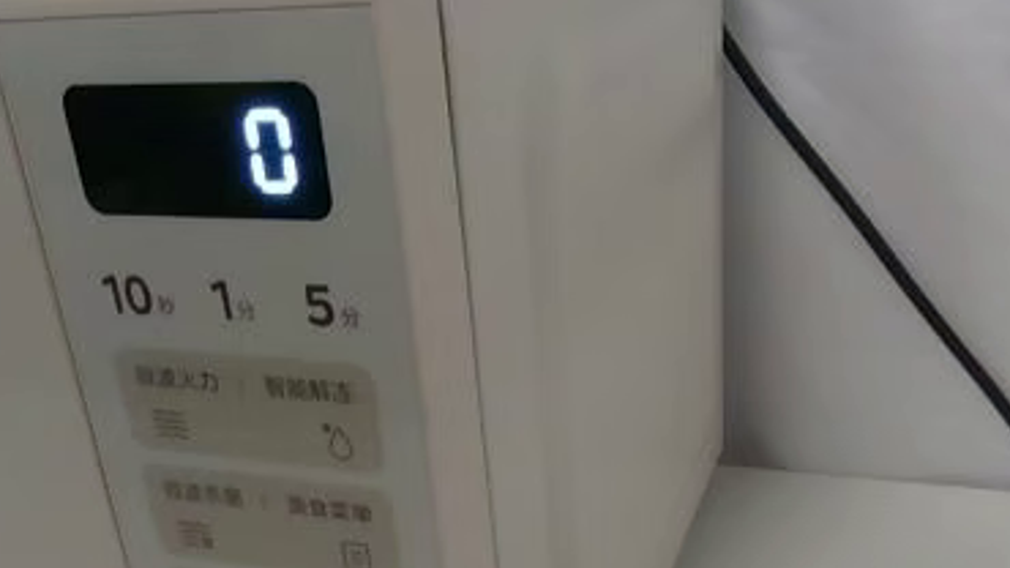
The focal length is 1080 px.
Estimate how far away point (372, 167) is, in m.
0.18
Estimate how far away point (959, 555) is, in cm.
45.0
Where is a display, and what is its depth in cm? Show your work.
Position in the image: (165, 148)
Edges: (197, 86), (197, 217)
Apparent size = 217 - 86 = 131 px
Actual size ≈ 2.3 cm
Depth = focal length * actual size / apparent size = 1080 * 2.3 / 131 = 19.0 cm
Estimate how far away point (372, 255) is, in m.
0.19
